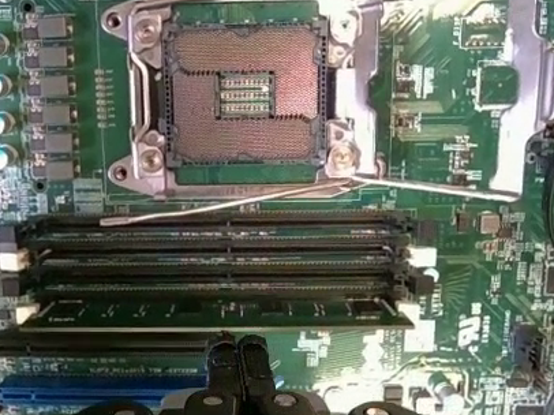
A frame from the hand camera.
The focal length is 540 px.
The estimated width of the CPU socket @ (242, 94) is 2.3 in.
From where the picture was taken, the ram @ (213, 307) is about 7.8 in away.
